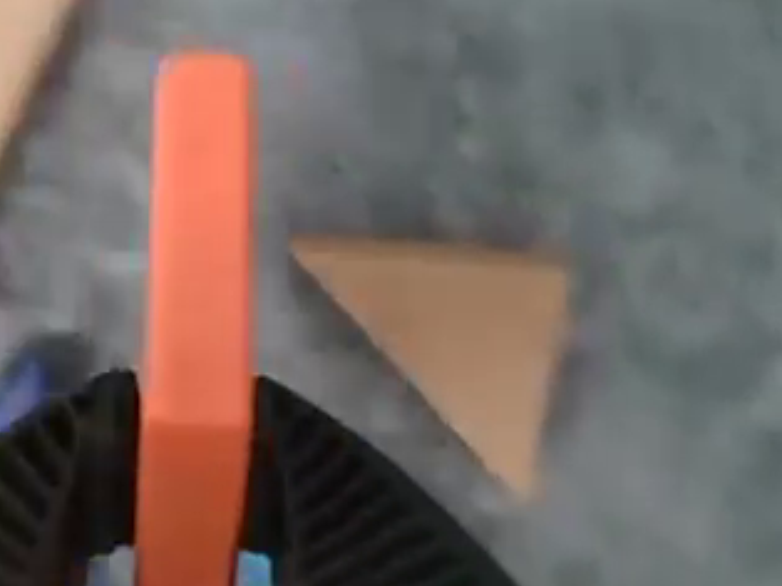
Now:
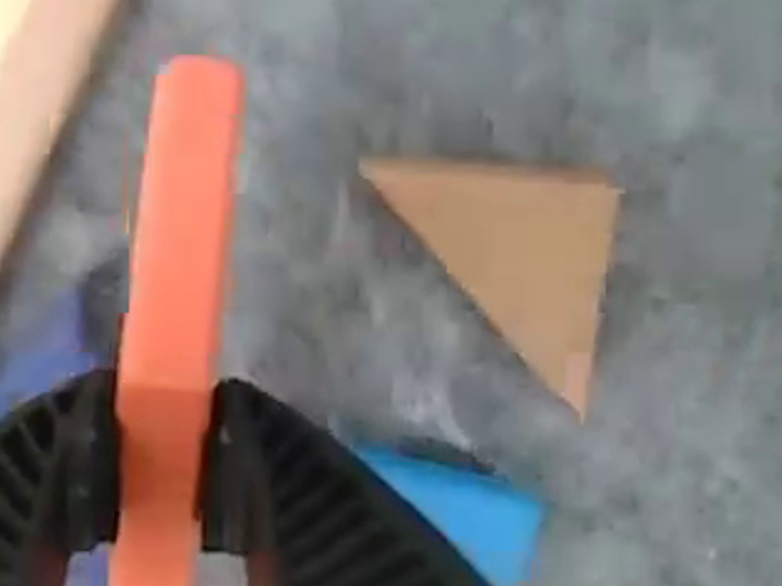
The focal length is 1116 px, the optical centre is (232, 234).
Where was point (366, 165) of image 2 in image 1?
[298, 248]
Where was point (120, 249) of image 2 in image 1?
[43, 334]
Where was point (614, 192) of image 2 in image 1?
[563, 274]
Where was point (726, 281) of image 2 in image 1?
[689, 361]
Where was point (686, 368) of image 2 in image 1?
[646, 450]
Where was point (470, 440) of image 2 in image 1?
hidden
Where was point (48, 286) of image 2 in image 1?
out of view
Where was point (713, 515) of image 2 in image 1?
out of view
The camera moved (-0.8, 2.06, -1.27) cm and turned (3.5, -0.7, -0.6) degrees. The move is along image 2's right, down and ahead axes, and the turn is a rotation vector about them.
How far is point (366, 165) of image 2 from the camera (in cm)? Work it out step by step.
Same point in image 1: (298, 248)
Lens distortion: small
With the camera's turn undone = (298, 248) rotated by (-3.5, 0.7, 0.6) degrees = (311, 317)
Disparity in y = 317 − 165 = 152 px
Pixels from centre = 317 − 234 = 83 px
Depth = (focal length × move down − pixels from centre × move ahead) / disparity = (1116 × 2.06 − 83 × (-1.27)) / 152 = (2298.96 − (-105.41)) / 152 = 2404.37 / 152 = 15.8 cm
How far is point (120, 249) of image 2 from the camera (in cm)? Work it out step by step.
Same point in image 1: (43, 334)
Lens distortion: small
With the camera's turn undone = (43, 334) rotated by (-3.5, 0.7, 0.6) degrees = (54, 401)
Disparity in y = 401 − 249 = 152 px
Pixels from centre = 401 − 234 = 167 px
Depth = (focal length × move down − pixels from centre × move ahead) / disparity = (1116 × 2.06 − 167 × (-1.27)) / 152 = (2298.96 − (-212.09)) / 152 = 2511.05 / 152 = 16.5 cm
